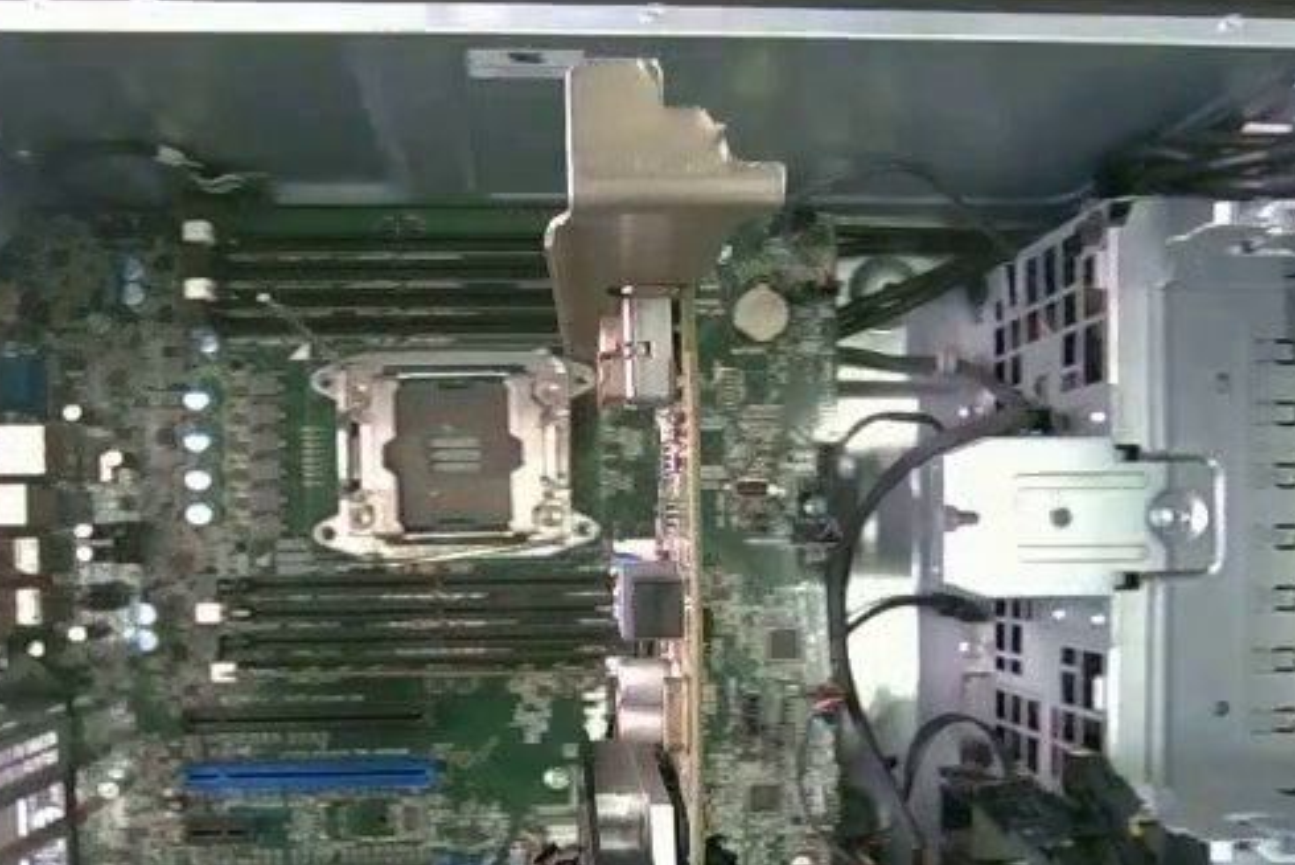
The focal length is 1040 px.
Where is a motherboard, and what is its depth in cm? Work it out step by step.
Location: (339, 593)
Edge pixels: (14, 641), (823, 633)
Size in pixels = √((823 − 14)² + (641 − 633)²) = 809 px
True size ≈ 29.3 cm
Depth = focal length × true size ÷ size in pixels = 1040 × 29.3 ÷ 809 = 37.7 cm
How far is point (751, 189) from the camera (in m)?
0.121
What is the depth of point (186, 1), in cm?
23.2
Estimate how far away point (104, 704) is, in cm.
38.1
